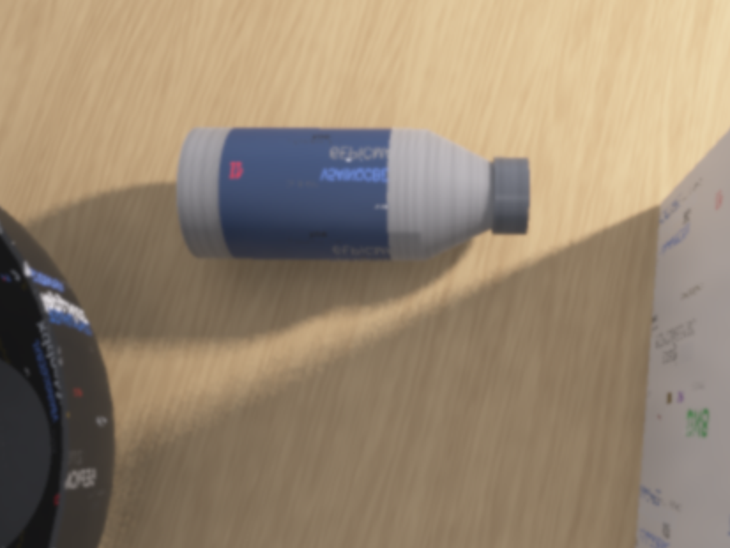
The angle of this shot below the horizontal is 77°.
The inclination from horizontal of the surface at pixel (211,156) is 15°.
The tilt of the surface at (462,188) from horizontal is 28°.
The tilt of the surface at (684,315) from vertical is 0°.
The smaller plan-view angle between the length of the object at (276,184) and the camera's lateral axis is 2°.
